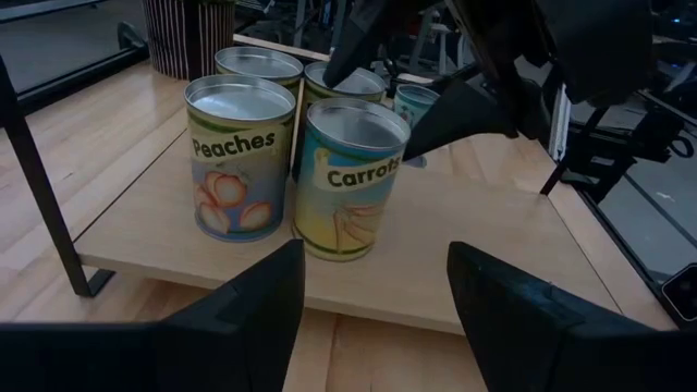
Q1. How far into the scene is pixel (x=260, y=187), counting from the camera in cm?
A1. 23.3

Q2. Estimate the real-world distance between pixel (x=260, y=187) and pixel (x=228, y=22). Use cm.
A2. 44.6

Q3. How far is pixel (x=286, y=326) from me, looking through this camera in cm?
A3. 8.5

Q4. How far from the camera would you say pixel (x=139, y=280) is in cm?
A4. 25.8

